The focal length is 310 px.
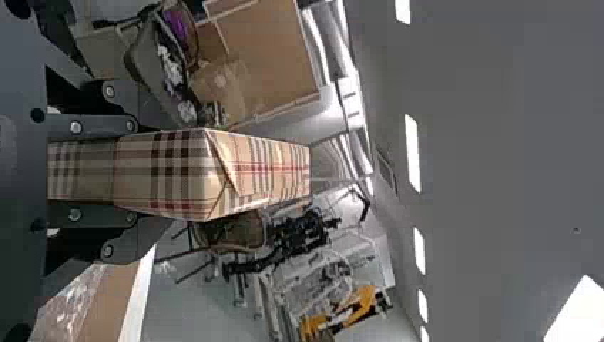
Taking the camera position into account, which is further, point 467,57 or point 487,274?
point 487,274

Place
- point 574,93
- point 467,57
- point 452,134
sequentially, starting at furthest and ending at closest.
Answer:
point 452,134 > point 467,57 > point 574,93

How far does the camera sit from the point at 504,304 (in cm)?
343.7

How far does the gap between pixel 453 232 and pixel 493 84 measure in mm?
2343

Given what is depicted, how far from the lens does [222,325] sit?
2.896 meters

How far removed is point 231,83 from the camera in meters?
1.839

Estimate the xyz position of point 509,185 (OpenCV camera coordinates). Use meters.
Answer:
(1.704, 0.138, 2.586)

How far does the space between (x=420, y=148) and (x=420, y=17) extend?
5.601 ft

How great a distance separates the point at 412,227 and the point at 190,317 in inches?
173.51

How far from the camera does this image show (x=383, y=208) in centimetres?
724.9

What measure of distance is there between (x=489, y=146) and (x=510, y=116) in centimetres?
42.0

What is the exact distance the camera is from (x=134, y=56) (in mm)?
1180

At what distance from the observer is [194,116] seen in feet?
4.862

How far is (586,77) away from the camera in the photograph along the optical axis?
5.403ft

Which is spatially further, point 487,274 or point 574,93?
point 487,274

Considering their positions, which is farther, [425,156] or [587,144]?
[425,156]

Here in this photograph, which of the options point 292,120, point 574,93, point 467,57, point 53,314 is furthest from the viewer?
point 292,120

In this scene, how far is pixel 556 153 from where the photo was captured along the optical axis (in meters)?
1.990

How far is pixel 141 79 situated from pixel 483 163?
2812mm

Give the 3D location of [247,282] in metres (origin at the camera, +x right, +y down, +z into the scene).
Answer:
(-0.733, 1.392, 3.790)

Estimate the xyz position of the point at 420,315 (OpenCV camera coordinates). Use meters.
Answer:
(2.877, 3.688, 7.756)

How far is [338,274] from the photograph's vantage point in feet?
13.500

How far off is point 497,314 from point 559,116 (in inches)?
112.44
